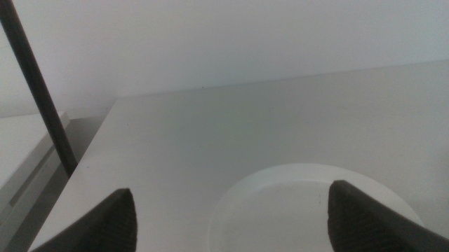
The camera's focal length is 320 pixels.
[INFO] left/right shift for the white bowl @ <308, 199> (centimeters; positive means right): +8.4
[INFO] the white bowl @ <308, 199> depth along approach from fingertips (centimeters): 18.2
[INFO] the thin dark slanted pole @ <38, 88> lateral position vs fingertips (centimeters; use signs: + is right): -23.6
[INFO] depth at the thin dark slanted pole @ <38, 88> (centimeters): 40.0
